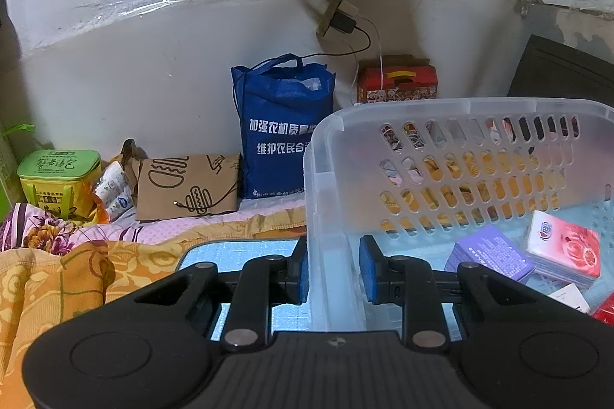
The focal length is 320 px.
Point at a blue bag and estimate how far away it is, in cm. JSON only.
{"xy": [283, 128], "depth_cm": 75.0}
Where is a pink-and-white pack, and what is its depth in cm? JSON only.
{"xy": [564, 247], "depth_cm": 19.1}
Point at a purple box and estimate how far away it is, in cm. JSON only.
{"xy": [490, 254], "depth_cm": 18.1}
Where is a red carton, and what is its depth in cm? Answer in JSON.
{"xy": [396, 84], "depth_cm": 89.9}
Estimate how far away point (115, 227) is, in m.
0.63
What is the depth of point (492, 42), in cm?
97.7
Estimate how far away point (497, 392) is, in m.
0.04
